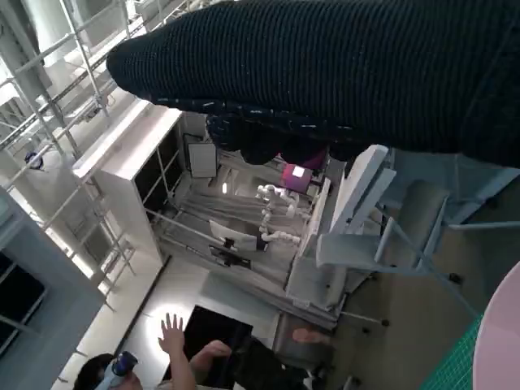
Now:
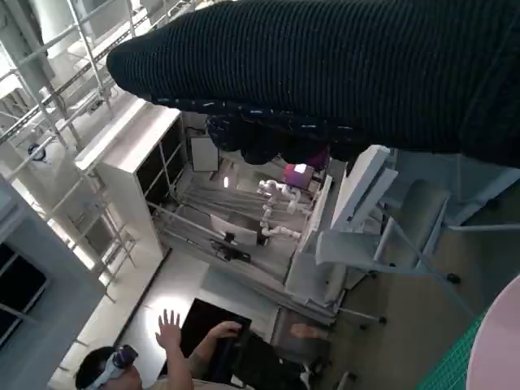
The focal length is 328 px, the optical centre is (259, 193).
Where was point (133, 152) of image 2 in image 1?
[131, 159]
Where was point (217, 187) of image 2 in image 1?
[215, 193]
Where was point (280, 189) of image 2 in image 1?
[279, 194]
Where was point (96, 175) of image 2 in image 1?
[94, 183]
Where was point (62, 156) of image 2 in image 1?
[59, 164]
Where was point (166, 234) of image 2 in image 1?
[165, 241]
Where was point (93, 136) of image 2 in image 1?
[90, 143]
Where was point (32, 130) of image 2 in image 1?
[29, 139]
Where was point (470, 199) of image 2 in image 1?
[469, 198]
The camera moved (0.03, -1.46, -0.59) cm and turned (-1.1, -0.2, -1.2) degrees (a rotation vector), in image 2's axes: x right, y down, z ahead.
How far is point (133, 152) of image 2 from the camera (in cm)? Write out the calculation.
Match in image 1: (131, 159)
Lens distortion: small
Corrected for the turn = (131, 159) rotated by (1.1, 0.2, 1.2) degrees = (133, 150)
Disparity in y = 150 - 152 = -2 px, too small to triangulate
Depth ≈ 328.9 cm
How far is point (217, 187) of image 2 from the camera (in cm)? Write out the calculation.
Match in image 1: (215, 193)
Lens distortion: small
Corrected for the turn = (215, 193) rotated by (1.1, 0.2, 1.2) degrees = (216, 186)
Disparity in x = 216 - 217 = -1 px, too small to triangulate
Depth ≈ 489.9 cm
